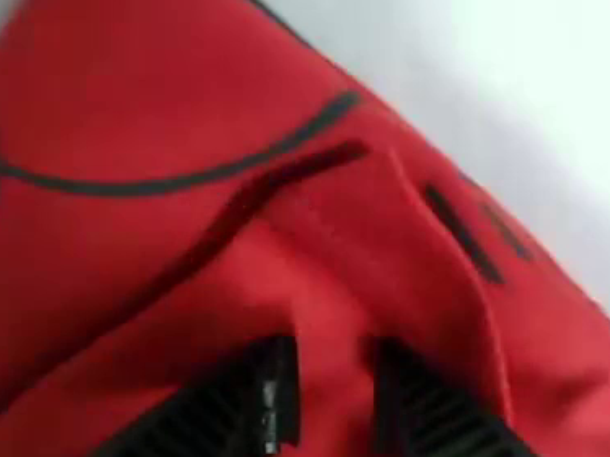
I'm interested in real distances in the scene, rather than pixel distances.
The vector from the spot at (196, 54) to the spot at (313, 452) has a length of eight centimetres.
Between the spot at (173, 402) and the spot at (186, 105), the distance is five centimetres.
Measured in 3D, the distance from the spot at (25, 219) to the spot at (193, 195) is three centimetres.
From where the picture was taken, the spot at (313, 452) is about fourteen centimetres away.
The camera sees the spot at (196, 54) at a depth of twelve centimetres.
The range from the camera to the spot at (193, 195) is thirteen centimetres.
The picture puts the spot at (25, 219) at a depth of thirteen centimetres.
